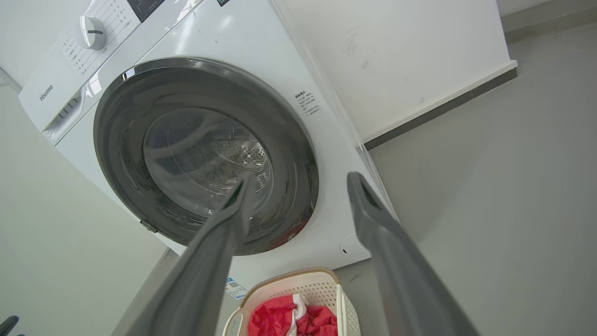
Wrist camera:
Which is further off, the door seen at [112, 150] or the point at [470, 157]? point at [470, 157]
Which is further off, the point at [373, 154] or the point at [497, 321]? point at [373, 154]
Which is further off, the point at [187, 182] or the point at [503, 155]? point at [503, 155]
Depth of the point at [343, 248] from the viewer, in cm? No need to be exact. Digits only. 63
Tell me how far into the scene the point at [520, 243] sits, measured from the camera. (in cm) No need to be exact. Digits only. 49
What distance separates the point at [343, 248] from the door seen at [112, 150], in cm? No need to be exact. Digits only. 60
